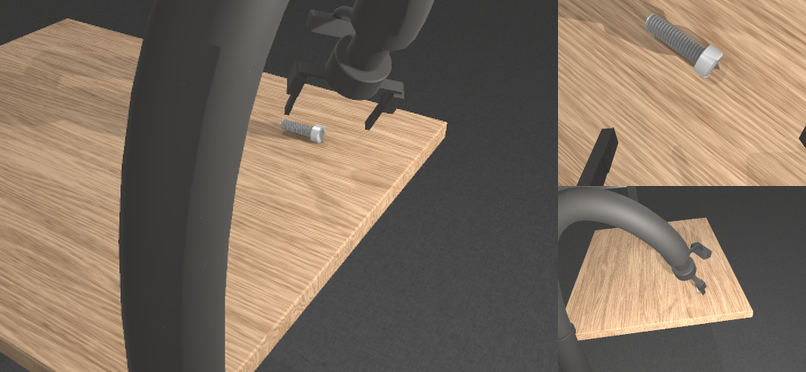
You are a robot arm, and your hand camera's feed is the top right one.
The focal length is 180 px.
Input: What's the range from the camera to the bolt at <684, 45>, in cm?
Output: approx. 14.5cm
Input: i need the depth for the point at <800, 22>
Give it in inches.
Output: approx. 5.5in
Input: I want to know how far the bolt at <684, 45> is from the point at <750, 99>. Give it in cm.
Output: approx. 7.2cm
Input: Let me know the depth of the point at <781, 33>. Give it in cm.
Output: approx. 14.3cm
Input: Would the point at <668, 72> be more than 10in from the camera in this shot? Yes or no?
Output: no
